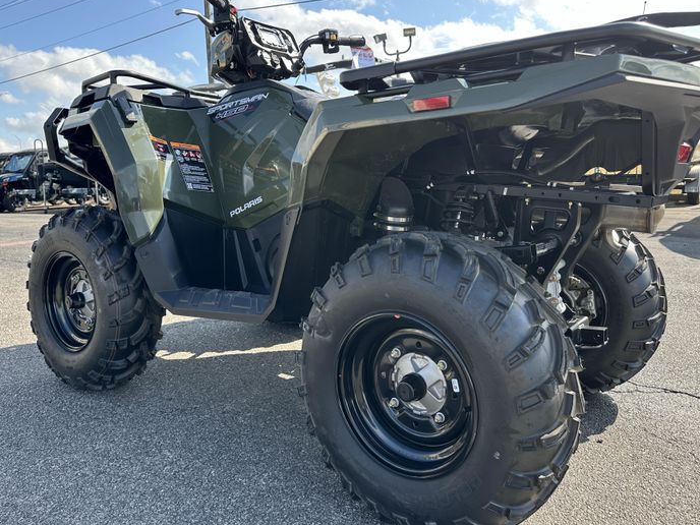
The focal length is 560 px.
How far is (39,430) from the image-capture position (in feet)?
9.69

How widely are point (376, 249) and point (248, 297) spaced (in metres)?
1.20

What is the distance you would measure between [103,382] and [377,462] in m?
1.88

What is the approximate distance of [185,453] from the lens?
8.84 feet

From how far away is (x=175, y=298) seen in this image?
3108 millimetres

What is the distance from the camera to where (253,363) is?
3901mm

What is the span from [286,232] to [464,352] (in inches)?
43.0

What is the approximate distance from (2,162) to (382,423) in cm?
2618

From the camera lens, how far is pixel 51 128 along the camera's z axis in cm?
350

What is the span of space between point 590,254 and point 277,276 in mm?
1711

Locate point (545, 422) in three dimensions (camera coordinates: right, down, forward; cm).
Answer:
(62, 50, 177)

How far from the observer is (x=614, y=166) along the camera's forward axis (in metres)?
2.48

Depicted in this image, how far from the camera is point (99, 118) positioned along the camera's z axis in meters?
3.21

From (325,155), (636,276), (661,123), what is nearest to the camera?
(661,123)

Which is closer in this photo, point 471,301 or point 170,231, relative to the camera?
point 471,301

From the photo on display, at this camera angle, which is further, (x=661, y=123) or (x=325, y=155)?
(x=325, y=155)

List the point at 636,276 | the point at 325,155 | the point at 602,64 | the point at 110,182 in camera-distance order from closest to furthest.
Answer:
the point at 602,64 < the point at 325,155 < the point at 636,276 < the point at 110,182

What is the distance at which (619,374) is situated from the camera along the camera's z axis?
10.1 feet

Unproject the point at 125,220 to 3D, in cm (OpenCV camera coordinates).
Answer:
(-126, -24, 317)

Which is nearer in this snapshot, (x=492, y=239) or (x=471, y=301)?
(x=471, y=301)

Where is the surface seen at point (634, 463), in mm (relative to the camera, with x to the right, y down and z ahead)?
(1304, 920, 2577)

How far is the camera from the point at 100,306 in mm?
3139

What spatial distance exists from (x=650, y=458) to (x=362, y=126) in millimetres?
2027
